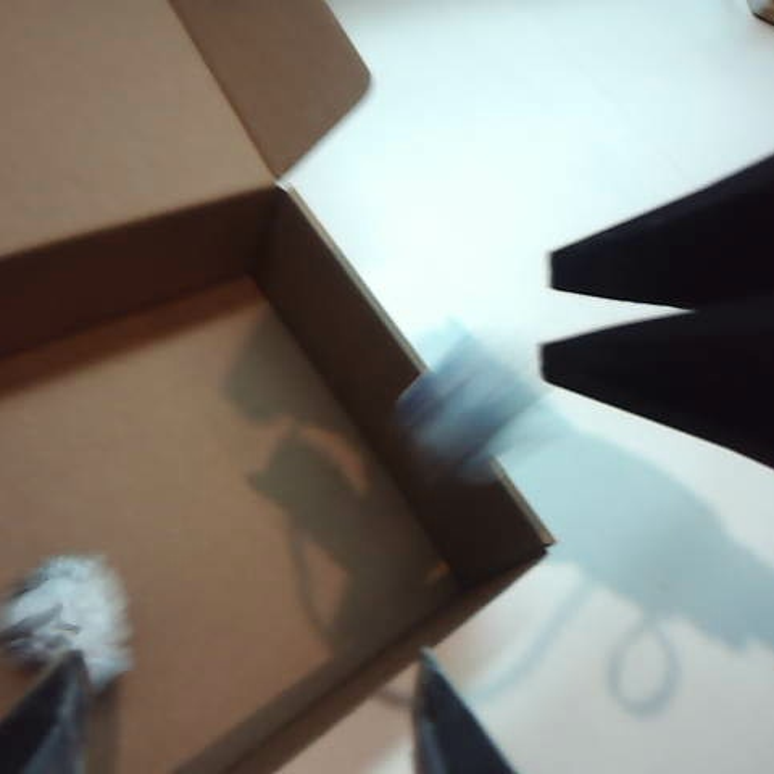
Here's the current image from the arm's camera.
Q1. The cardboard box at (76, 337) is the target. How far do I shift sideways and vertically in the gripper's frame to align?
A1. 3.9 in to the left, then 2.2 in down.

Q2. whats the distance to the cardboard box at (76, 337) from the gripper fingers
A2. 9.8 in.

